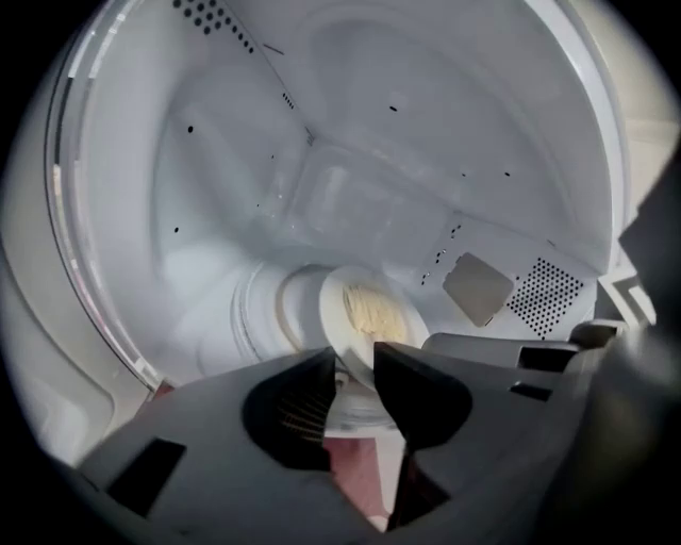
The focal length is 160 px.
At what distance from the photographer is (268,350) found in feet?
0.315

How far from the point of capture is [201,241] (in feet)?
0.334

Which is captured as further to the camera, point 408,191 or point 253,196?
point 408,191

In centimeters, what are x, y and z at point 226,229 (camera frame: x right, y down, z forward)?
(-12.2, -3.7, 13.3)

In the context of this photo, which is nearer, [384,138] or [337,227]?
[384,138]

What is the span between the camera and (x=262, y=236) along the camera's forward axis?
199 mm

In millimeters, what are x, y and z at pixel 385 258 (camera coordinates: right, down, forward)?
(69, -16, 304)

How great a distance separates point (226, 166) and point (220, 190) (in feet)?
0.066

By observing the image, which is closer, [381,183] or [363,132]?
[363,132]

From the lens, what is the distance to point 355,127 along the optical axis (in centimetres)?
14.7

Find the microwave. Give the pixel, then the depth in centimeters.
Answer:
(351, 193), 24.7 centimeters

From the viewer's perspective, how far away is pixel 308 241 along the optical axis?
0.276 metres

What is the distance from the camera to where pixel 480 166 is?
0.116 metres

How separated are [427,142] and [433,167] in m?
0.049

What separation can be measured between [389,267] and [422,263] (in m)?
0.069

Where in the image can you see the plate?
[333,311]

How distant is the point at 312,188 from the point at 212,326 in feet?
0.751

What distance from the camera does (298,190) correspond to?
0.235 m

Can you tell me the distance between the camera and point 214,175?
0.089 meters
